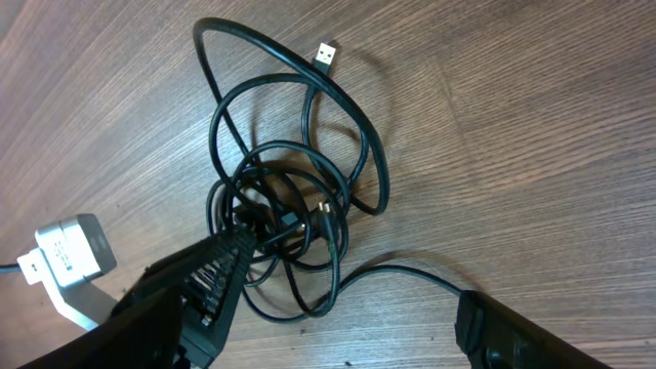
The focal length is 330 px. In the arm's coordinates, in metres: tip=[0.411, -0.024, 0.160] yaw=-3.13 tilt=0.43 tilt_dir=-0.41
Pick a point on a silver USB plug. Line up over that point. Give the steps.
Silver USB plug: at (326, 51)
Going straight down, the gripper lands at: (415, 177)
Error right in the image ≈ -0.070 m
Error up in the image ≈ 0.091 m
Image right, in the arm's axes = (cos(yaw), sin(yaw)) = (cos(-3.13), sin(-3.13)) = (-1.000, -0.012)
Image up, in the arm's axes = (-sin(yaw), cos(yaw)) = (0.012, -1.000)
Move = error right · image right + error up · image up = -0.070 · (-1.000, -0.012) + 0.091 · (0.012, -1.000) = (0.071, -0.090) m
Target = tip + move = (0.411, -0.024) + (0.071, -0.090) = (0.482, -0.114) m
Distance to move = √(0.071² + (-0.090)²) = 0.115 m
Lined up already (within 0.02 m)? 0.115 ≥ 0.02, so no
